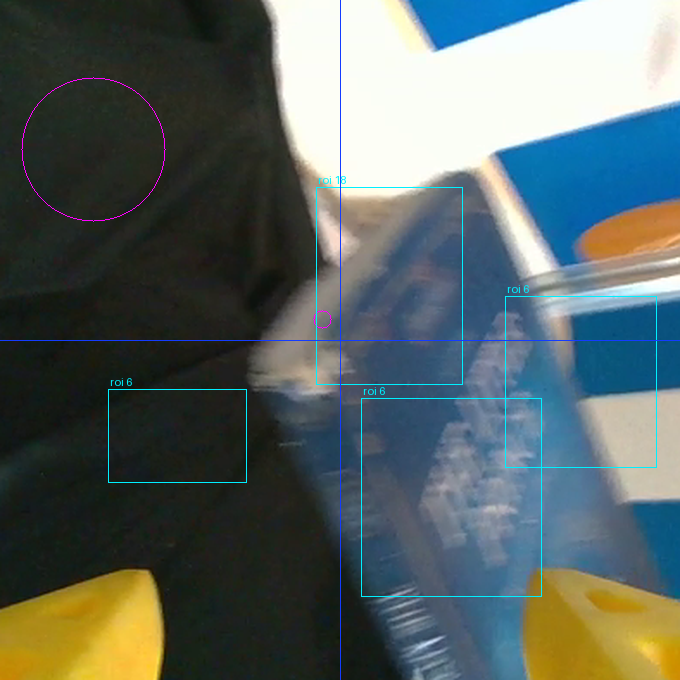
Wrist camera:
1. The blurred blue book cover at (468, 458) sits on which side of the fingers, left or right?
right
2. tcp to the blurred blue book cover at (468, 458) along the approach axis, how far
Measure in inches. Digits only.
2.3
